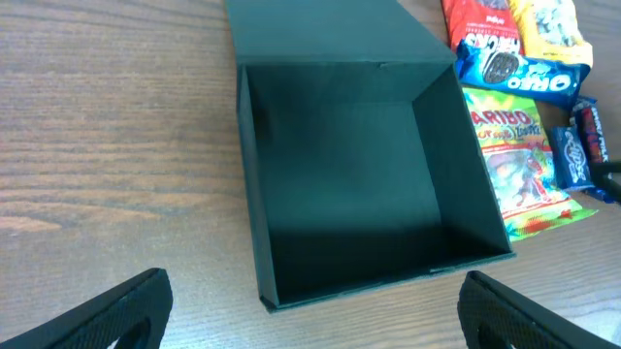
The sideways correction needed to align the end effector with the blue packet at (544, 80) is 279 mm right.
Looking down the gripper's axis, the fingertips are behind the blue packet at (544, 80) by 316 mm.
